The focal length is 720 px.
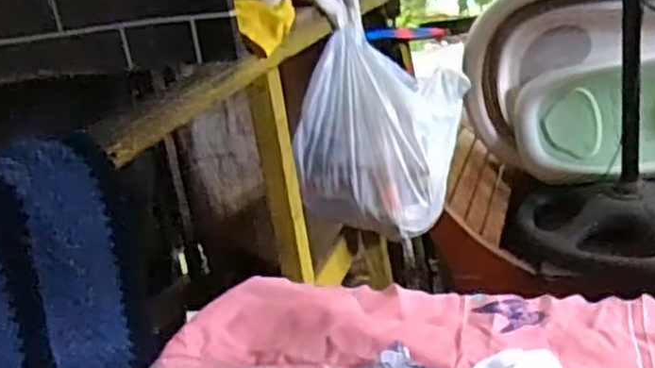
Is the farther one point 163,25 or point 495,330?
point 163,25

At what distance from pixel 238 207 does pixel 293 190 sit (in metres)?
1.15

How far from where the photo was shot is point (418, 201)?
4.342ft

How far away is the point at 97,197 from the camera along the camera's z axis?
592 mm

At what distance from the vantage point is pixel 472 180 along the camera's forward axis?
1648 millimetres

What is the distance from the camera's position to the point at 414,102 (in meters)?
1.30

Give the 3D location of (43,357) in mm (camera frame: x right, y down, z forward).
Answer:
(-205, 125, 531)

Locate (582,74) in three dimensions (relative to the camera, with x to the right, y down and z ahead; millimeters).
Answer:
(598, -258, 1646)

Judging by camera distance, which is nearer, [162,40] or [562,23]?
[162,40]

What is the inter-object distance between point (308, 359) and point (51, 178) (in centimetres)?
28.0

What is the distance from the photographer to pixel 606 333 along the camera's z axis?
2.241ft

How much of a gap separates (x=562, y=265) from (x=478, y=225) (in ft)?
0.62

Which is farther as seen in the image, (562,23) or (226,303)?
(562,23)

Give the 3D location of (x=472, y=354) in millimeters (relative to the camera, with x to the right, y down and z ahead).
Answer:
(132, 155, 649)

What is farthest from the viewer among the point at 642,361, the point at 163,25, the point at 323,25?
the point at 323,25

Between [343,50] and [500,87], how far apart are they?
56.7cm

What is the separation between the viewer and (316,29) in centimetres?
120.1

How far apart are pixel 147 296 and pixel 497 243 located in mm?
1270

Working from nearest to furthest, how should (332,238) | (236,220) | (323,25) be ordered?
(323,25) < (332,238) < (236,220)

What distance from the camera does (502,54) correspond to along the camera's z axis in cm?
172.1

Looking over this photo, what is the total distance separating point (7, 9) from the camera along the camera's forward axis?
3.349ft

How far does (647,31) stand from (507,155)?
1.435 feet

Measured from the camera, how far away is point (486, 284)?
1469mm
